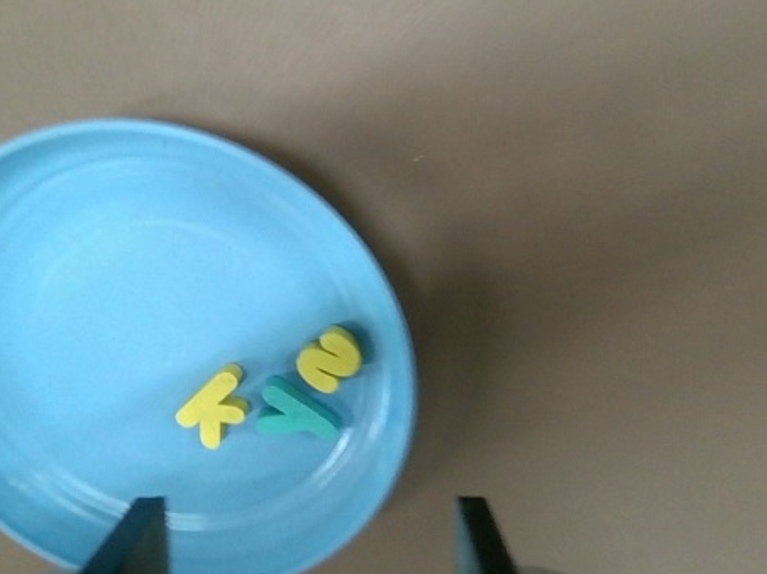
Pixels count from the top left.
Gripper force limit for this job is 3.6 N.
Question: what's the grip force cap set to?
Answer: The grip force cap is set to 3.6 N.

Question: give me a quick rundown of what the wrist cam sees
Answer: A light blue plate sits on a plain brownish surface, partly cut off at the left edge. A few small yellow and green letter-shaped pieces are lying on it near its lower right side. Dark gripper fingertips poke in at the bottom of the frame.

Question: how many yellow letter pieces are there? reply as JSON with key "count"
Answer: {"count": 2}

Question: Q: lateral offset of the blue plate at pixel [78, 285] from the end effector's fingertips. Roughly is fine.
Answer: Left: 4 in

